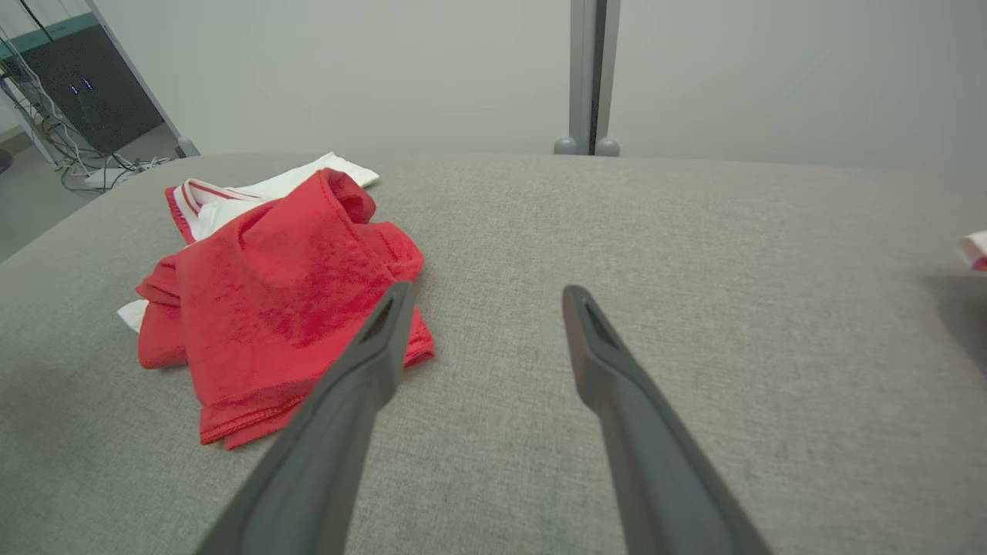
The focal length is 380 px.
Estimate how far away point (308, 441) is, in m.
0.060
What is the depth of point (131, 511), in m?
0.171
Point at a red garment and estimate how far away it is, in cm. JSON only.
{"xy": [265, 294], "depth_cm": 19.0}
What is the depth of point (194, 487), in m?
0.175
